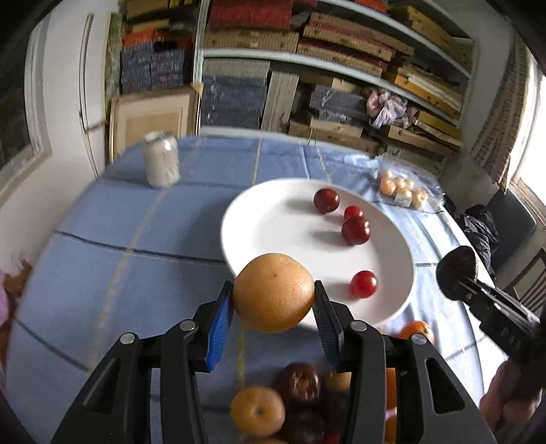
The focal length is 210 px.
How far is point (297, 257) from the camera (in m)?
0.258
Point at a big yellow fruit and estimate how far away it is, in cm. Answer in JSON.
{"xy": [273, 290], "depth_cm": 9.8}
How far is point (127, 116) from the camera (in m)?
0.913
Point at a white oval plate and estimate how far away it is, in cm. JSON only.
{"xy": [273, 216], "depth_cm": 30.0}
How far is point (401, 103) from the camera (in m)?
0.977
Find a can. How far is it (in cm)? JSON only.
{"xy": [160, 148], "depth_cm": 28.4}
